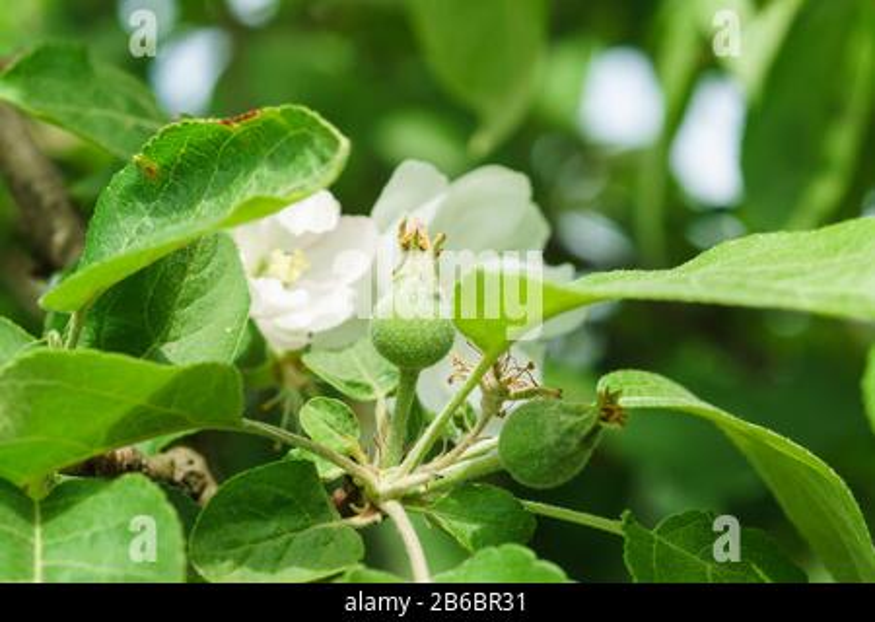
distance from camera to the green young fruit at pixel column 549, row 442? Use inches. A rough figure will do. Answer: About 13 inches.
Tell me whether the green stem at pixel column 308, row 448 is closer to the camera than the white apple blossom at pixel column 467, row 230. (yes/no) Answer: Yes
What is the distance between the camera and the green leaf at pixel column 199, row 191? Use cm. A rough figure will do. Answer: 34 centimetres or so.
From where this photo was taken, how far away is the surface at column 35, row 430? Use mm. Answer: Around 318 millimetres.
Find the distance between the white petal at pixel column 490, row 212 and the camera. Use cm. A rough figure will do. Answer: 40 centimetres or so.
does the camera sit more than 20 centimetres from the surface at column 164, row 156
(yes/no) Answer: Yes
